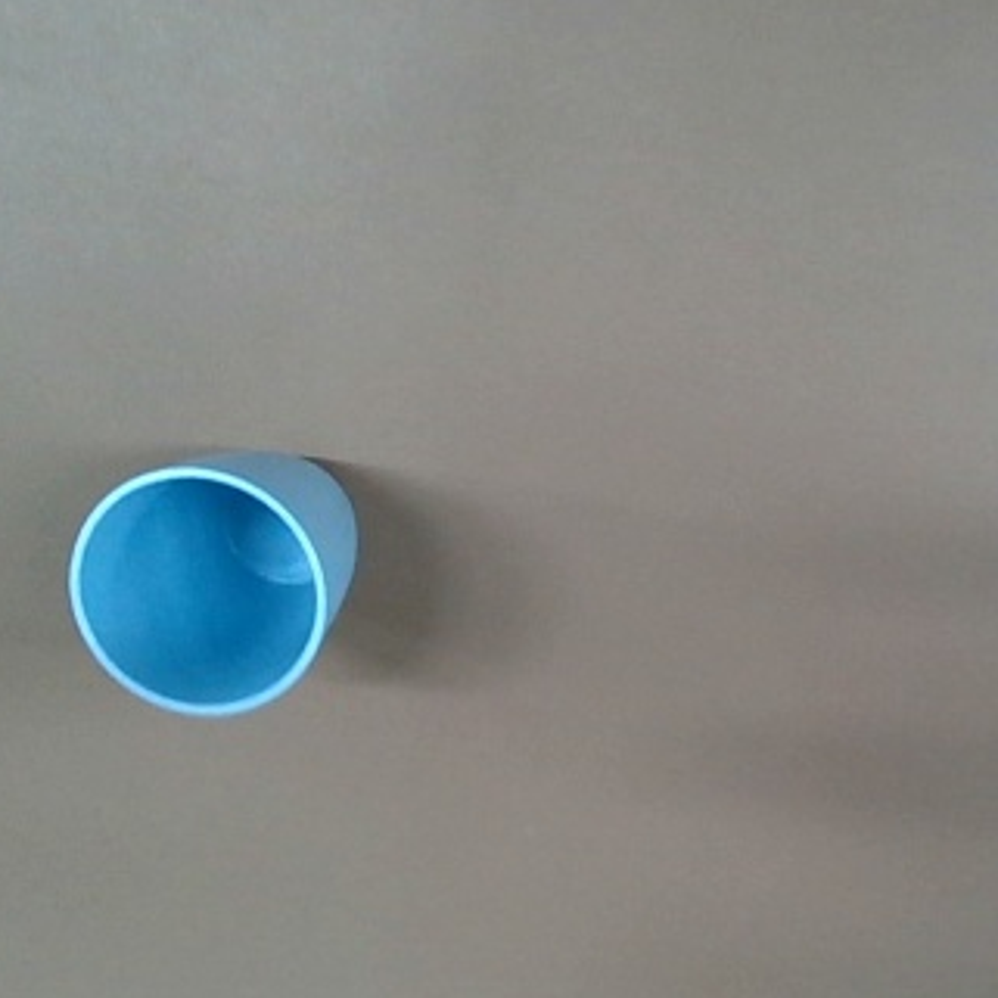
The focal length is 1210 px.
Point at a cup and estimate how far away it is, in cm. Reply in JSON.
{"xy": [212, 564], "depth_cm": 45.0}
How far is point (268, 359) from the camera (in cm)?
44.9
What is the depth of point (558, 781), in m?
0.499
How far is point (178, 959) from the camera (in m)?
0.518
